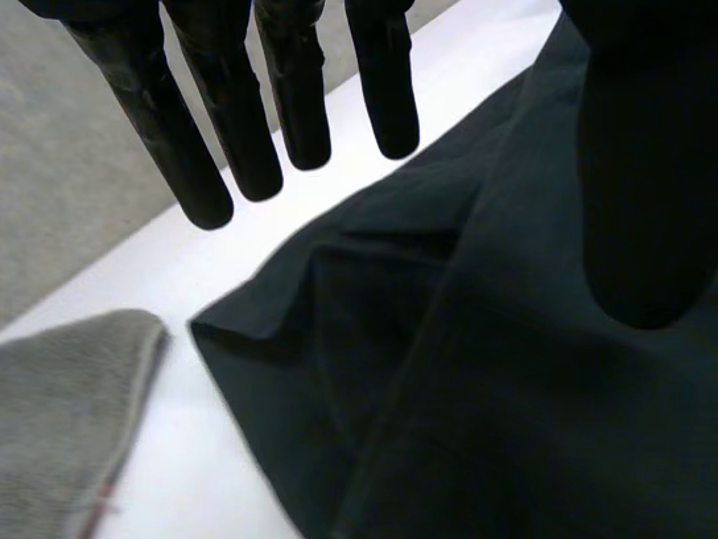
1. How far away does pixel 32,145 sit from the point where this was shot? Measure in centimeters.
53.7 centimeters
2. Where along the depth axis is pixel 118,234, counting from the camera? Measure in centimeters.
59.8 centimeters
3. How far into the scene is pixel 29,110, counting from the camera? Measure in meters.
0.529 meters
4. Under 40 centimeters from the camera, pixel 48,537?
Yes
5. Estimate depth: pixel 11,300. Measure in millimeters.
556 millimeters
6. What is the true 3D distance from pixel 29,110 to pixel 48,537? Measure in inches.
17.8 inches
